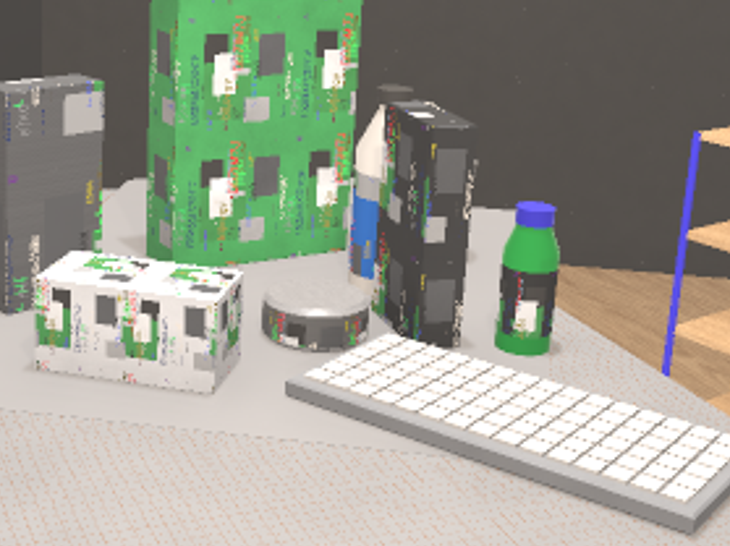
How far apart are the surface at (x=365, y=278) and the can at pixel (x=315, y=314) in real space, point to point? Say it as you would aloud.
One hundred fifty-three millimetres

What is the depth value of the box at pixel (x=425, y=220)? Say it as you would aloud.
One thousand forty-five millimetres

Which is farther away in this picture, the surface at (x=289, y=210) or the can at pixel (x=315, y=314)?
The surface at (x=289, y=210)

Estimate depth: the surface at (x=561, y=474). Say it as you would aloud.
Eight hundred sixty-three millimetres

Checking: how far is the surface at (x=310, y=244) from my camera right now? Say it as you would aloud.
One thousand two hundred ninety millimetres

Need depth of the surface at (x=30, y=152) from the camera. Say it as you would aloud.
One thousand sixty-four millimetres

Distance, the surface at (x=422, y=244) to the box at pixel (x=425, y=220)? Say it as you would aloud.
Nineteen millimetres

